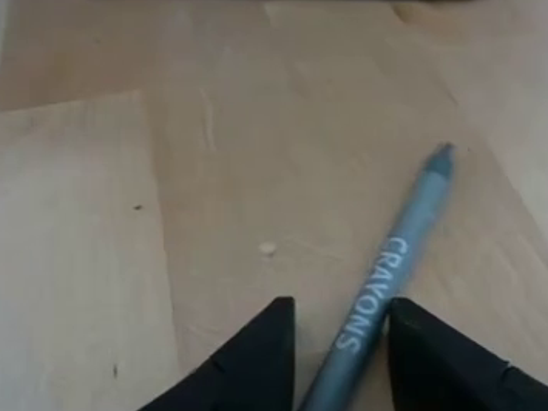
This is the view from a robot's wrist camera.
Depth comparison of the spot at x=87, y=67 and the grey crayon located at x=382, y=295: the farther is the spot at x=87, y=67.
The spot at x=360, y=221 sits 11.3 cm from the camera.
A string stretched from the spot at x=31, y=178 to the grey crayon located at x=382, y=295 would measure 8.7 cm.
